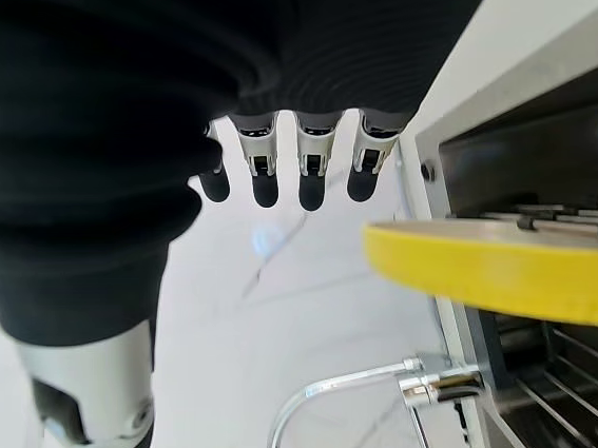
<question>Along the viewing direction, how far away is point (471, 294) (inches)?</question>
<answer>roughly 6 inches</answer>
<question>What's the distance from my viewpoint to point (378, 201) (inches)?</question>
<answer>roughly 21 inches</answer>
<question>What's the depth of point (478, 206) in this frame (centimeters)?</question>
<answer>roughly 36 centimeters</answer>
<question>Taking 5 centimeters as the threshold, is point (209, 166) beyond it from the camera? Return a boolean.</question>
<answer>true</answer>
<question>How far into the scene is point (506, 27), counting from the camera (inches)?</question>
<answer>roughly 10 inches</answer>
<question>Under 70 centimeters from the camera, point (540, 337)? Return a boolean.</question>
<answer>true</answer>
